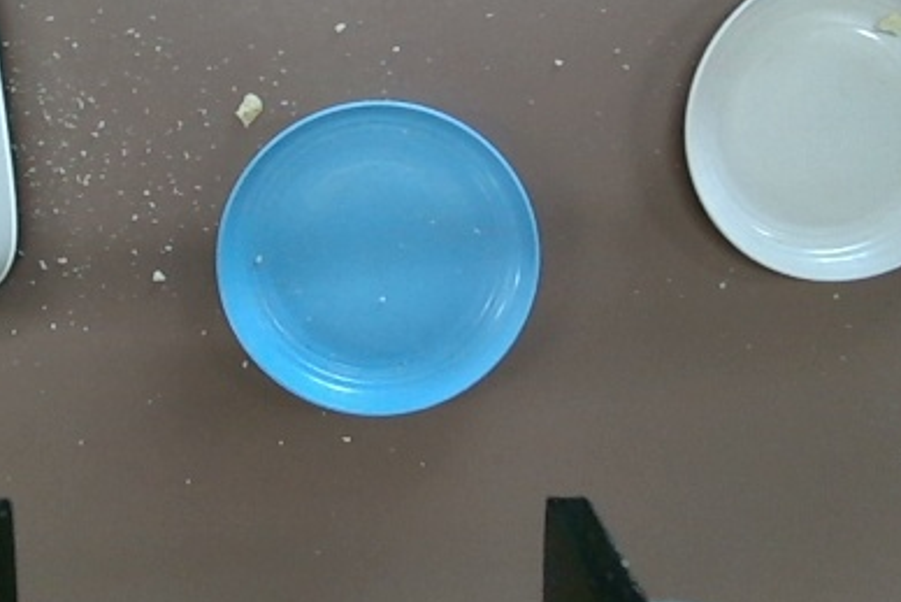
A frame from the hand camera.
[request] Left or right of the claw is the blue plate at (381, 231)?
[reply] Right.
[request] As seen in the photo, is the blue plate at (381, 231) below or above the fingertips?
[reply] Above.
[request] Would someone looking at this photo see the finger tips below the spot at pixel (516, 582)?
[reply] No.
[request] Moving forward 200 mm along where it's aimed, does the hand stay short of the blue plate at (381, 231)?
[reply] Yes.
